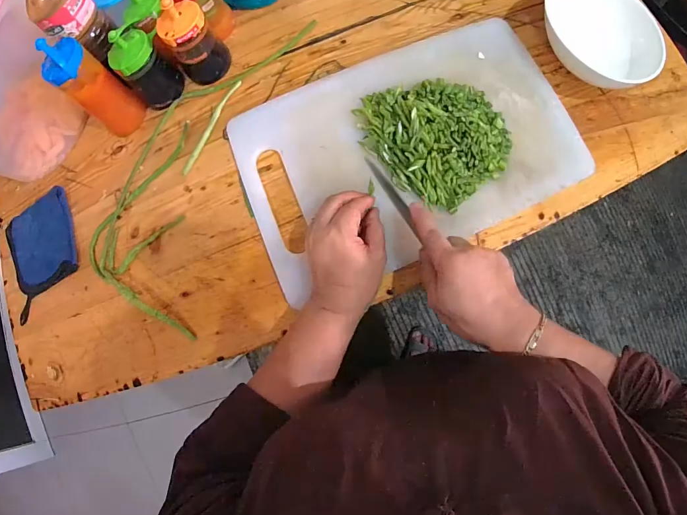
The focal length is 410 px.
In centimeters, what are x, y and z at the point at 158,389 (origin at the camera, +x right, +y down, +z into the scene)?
(-60.8, 44.8, 119.2)

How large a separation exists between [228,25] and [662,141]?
0.641 m

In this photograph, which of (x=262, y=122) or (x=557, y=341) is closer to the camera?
(x=557, y=341)

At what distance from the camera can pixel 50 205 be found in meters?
0.500

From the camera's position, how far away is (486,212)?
0.432 metres

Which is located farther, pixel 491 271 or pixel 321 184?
pixel 321 184

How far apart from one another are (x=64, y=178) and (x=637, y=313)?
1.636m

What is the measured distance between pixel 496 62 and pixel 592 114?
14.8 centimetres

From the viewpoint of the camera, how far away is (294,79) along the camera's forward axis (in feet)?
1.605

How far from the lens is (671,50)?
1.375 feet

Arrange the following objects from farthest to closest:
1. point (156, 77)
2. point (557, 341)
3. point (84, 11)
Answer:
1. point (156, 77)
2. point (84, 11)
3. point (557, 341)

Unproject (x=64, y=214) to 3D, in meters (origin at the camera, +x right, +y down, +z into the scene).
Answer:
(-0.415, -0.049, 0.497)

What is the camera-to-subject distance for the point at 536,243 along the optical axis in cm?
121.6

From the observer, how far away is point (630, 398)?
272 mm

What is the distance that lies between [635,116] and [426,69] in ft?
0.993

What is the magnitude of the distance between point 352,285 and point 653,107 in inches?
19.11

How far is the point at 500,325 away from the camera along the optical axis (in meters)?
0.331

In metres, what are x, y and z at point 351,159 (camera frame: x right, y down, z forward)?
(0.009, -0.111, 0.454)

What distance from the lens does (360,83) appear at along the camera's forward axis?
46.3cm

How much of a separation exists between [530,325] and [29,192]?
2.369 ft

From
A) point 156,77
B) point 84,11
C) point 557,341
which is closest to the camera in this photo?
point 557,341

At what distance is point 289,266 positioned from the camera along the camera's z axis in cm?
44.8

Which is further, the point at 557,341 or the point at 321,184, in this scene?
the point at 321,184
